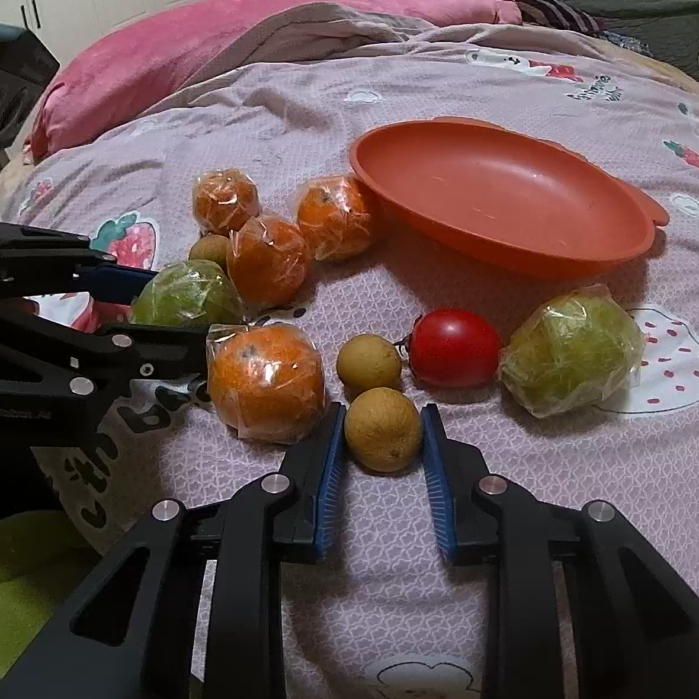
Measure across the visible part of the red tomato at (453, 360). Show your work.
Physical size ≈ 2.8 cm
Edges: (453, 308), (453, 389)
Size in the image = 389 − 308 = 81 px
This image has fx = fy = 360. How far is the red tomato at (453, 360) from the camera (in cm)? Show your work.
Depth = focal length × physical size / size in the image = 360 × 2.8 / 81 = 12.4 cm
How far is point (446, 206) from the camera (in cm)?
17.6
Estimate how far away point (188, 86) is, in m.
0.33
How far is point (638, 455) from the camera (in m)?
0.10
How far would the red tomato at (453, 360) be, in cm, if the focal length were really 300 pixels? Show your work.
Depth = focal length × physical size / size in the image = 300 × 2.8 / 81 = 10.4 cm
